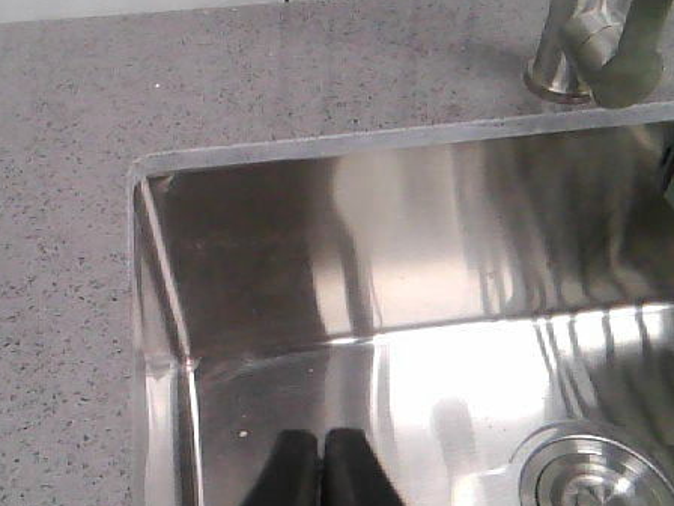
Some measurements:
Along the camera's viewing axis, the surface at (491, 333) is 61.0cm out.
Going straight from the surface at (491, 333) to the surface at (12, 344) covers 38.7cm.
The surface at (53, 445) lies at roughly 30.7cm from the camera.
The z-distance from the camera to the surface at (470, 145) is 48.6cm.
